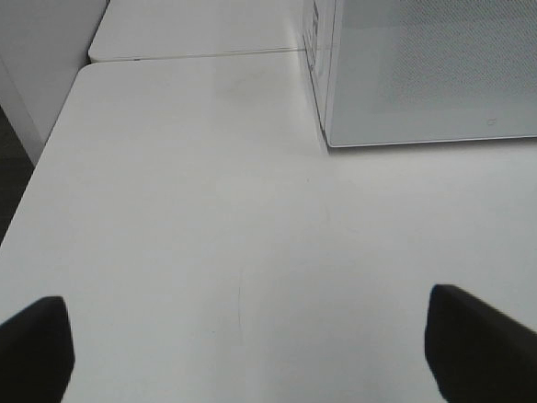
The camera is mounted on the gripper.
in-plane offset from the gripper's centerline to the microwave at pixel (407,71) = Right by 175 millimeters / up by 30 millimeters.
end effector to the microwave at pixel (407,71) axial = 384 millimeters.
